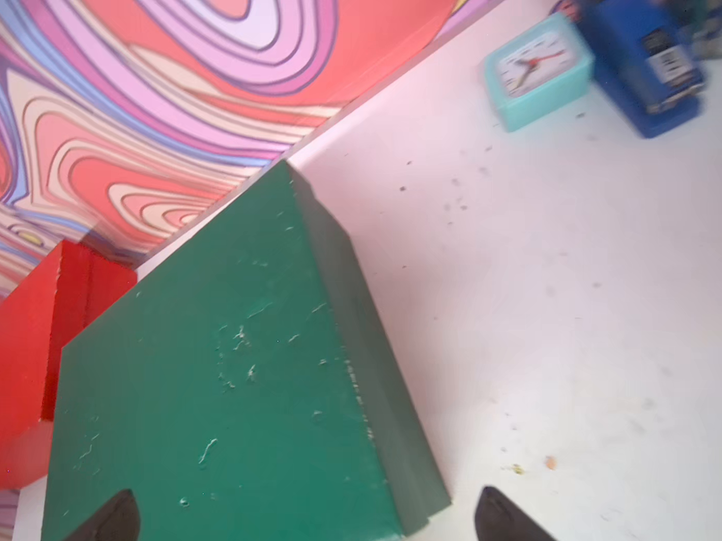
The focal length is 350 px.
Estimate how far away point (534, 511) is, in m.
0.224
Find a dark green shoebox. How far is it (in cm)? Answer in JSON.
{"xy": [234, 404], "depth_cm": 23.3}
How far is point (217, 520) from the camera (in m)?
0.212
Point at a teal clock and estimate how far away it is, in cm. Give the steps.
Location: (538, 71)
Edge pixels: (516, 36), (559, 107)
Apparent span = sqrt((559 - 516)^2 + (107 - 36)^2) = 83 px
Physical span ≈ 7.0 cm
Depth = focal length * physical span / apparent span = 350 * 7.0 / 83 = 29.5 cm
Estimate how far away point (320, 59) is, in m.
0.401
